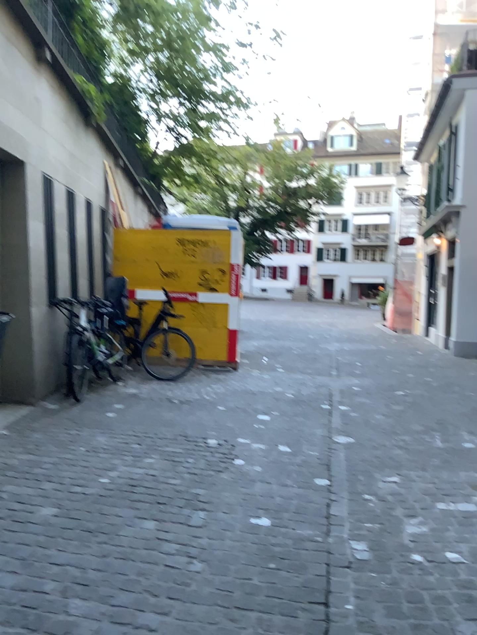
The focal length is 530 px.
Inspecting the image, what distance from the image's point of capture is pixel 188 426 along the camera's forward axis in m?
4.61

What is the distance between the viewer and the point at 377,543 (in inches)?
105

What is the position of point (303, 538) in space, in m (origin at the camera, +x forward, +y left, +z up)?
(2.71, -0.34, -1.17)

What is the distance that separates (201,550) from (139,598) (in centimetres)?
45

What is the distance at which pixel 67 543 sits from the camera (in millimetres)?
2500

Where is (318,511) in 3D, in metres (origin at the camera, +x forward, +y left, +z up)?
(3.04, -0.46, -1.15)

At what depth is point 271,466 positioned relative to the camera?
3.74m

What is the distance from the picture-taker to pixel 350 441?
4371 millimetres

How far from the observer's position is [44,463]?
11.7 feet

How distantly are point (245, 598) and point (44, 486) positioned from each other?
61.0 inches

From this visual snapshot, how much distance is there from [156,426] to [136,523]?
1.82 metres

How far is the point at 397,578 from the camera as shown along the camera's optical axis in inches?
92.5

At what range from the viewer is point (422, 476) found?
142 inches

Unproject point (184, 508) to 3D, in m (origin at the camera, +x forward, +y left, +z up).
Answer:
(2.96, 0.30, -1.11)

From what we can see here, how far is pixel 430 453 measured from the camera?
4043 millimetres
